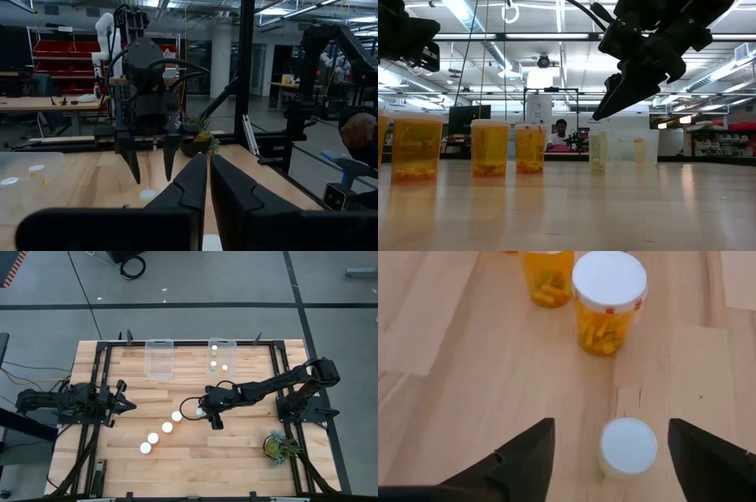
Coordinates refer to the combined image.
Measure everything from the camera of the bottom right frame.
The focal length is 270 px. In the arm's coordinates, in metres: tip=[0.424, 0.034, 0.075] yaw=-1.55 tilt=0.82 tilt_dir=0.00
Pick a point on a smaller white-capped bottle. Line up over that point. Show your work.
Smaller white-capped bottle: pixel (629, 447)
Going straight down, the gripper lands at: (610, 441)
Error right in the image: about 0.009 m
Error up in the image: about -0.002 m
Image right, in the arm's axes = (cos(yaw), sin(yaw)) = (cos(-1.55), sin(-1.55)) = (0.021, -1.000)
Image up, in the arm's axes = (-sin(yaw), cos(yaw)) = (1.000, 0.021)
Move = error right * image right + error up * image up = 0.009 * (0.021, -1.000) + (-0.002) * (1.000, 0.021) = (-0.002, -0.009) m
Target = tip + move = (0.424, 0.034) + (-0.002, -0.009) = (0.422, 0.025) m
Distance to move = sqrt((-0.002)^2 + (-0.009)^2) = 0.009 m
Lined up before moving (within 0.02 m)? 0.009 < 0.02, so yes
